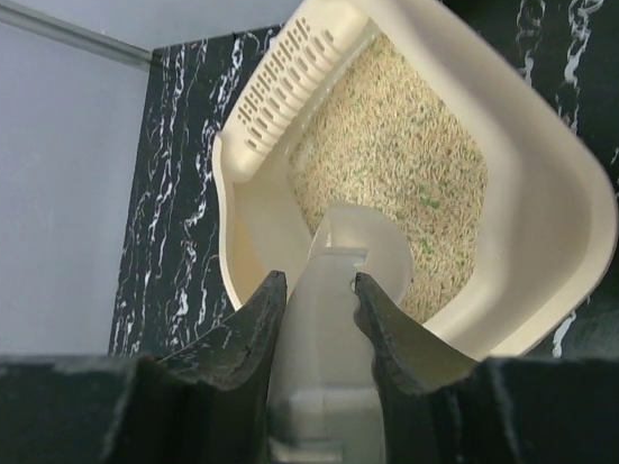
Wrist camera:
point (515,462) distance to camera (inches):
1.3
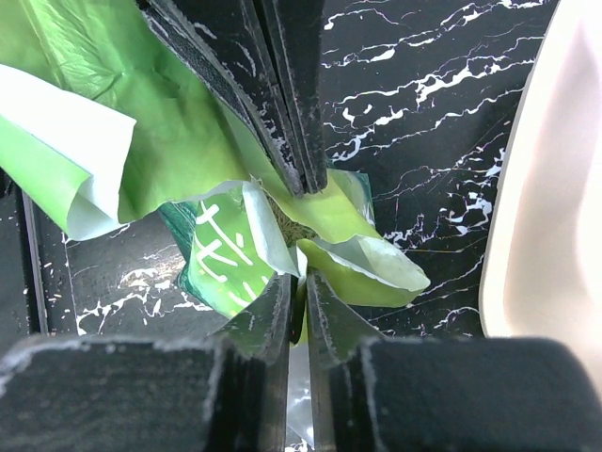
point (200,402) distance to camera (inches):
1.5
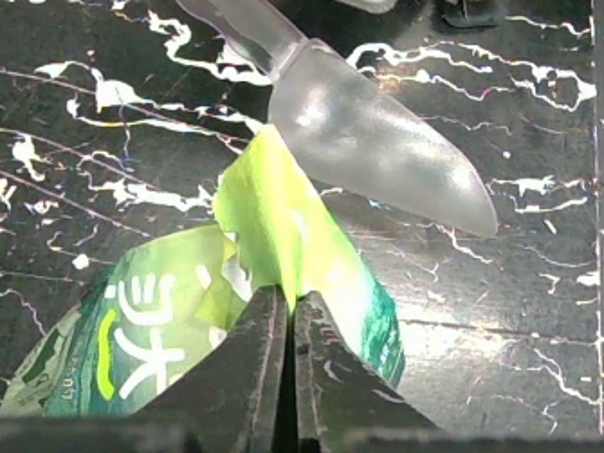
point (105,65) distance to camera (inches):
13.0
